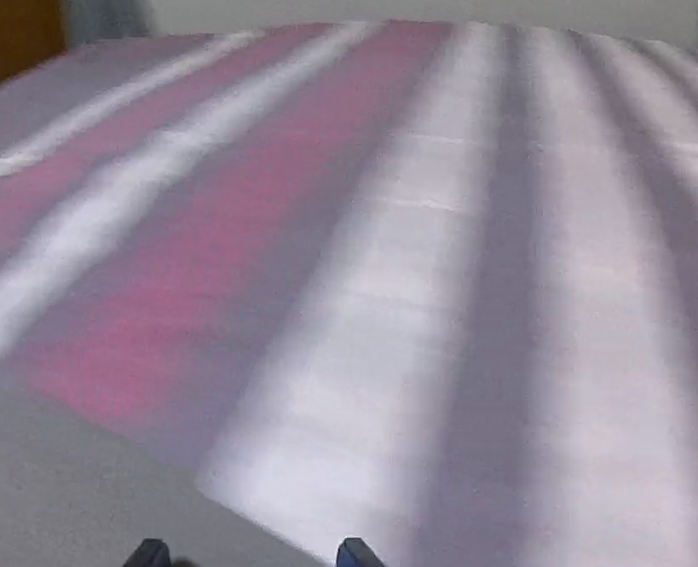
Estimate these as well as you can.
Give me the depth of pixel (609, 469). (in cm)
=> The camera is separated from pixel (609, 469) by 20.3 centimeters.
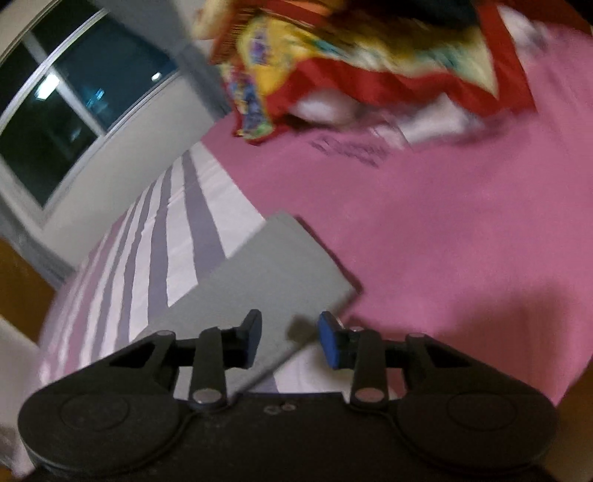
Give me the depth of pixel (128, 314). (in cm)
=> The camera is separated from pixel (128, 314) by 40.7 centimeters.
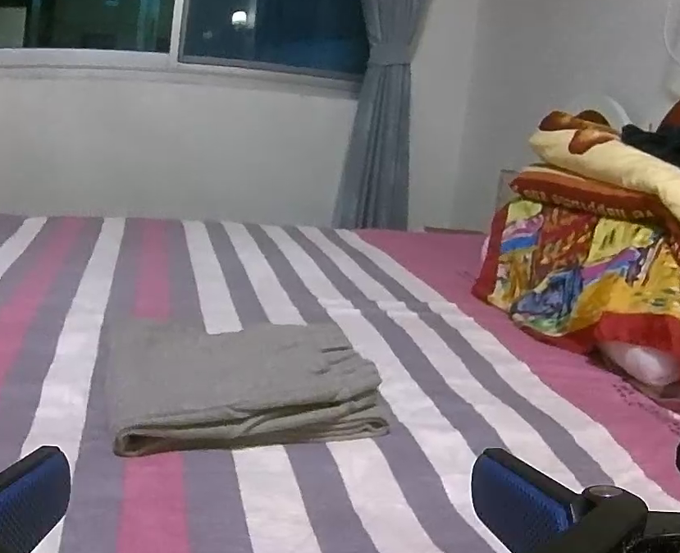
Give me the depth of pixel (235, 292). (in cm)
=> The camera is separated from pixel (235, 292) by 105.3 centimeters.
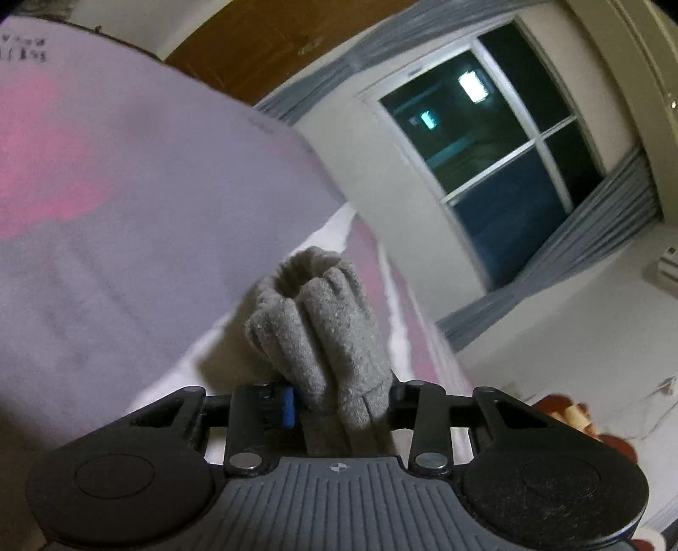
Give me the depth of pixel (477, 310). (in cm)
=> The camera is separated from pixel (477, 310) by 209.4 centimeters.
